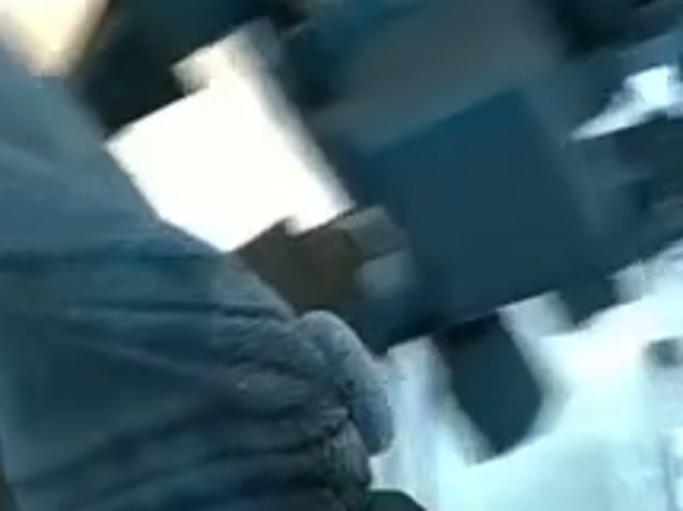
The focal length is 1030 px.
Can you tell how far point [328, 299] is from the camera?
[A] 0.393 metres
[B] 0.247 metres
[B] 0.247 metres
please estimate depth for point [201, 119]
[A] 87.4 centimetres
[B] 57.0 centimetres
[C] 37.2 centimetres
[C] 37.2 centimetres
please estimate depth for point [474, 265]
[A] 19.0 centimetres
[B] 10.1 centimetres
[A] 19.0 centimetres
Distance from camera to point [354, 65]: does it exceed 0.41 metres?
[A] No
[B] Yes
[A] No
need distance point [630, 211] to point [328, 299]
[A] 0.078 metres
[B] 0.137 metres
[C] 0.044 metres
[A] 0.078 metres
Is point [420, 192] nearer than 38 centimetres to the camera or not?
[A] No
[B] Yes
[B] Yes
